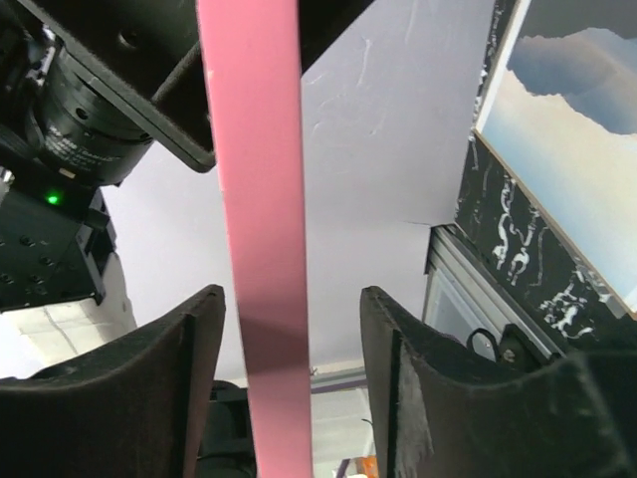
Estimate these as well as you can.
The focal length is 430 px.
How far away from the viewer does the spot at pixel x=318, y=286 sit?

about 0.726 m

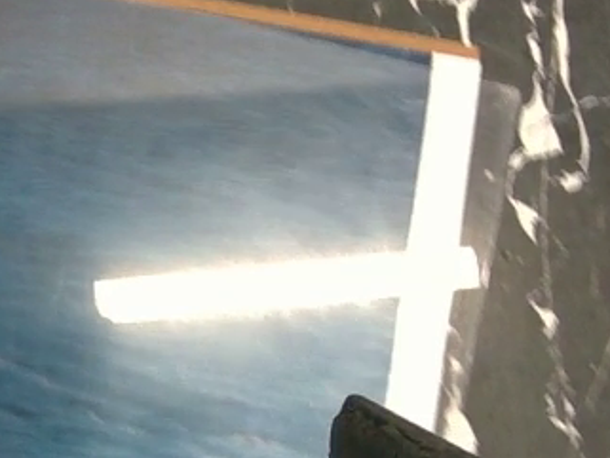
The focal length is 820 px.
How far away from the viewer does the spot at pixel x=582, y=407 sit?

about 0.295 m

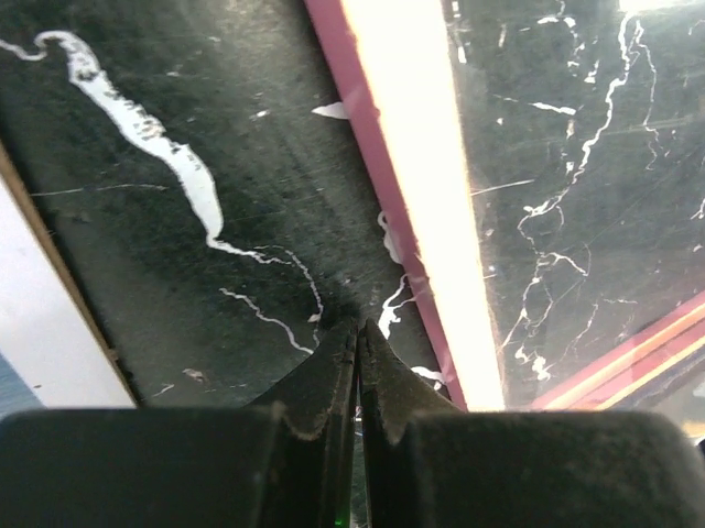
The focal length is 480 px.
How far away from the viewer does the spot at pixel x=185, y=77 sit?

about 0.084 m

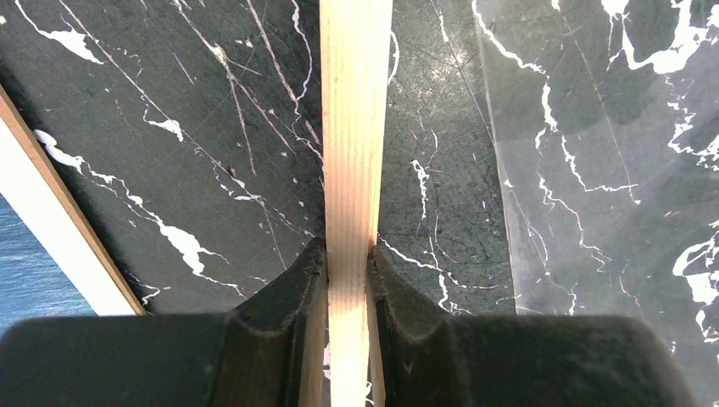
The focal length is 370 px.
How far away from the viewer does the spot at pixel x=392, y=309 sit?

about 0.081 m

